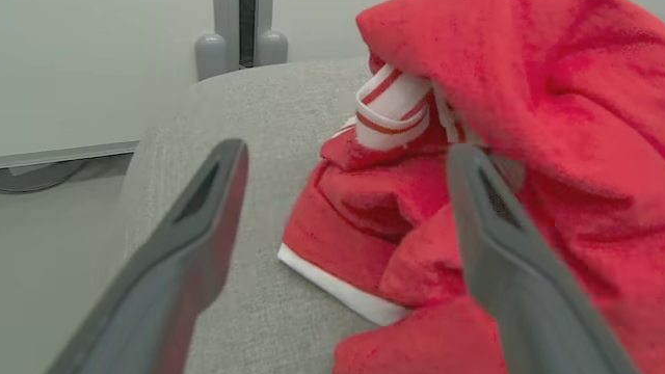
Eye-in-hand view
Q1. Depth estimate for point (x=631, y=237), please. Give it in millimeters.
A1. ~151 millimeters

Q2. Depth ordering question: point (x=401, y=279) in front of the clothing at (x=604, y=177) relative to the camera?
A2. No

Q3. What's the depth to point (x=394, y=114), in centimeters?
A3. ~20 centimeters

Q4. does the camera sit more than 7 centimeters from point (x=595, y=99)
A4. Yes

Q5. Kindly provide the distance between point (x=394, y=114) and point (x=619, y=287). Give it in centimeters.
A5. ~10 centimeters

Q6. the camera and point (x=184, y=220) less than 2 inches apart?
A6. No

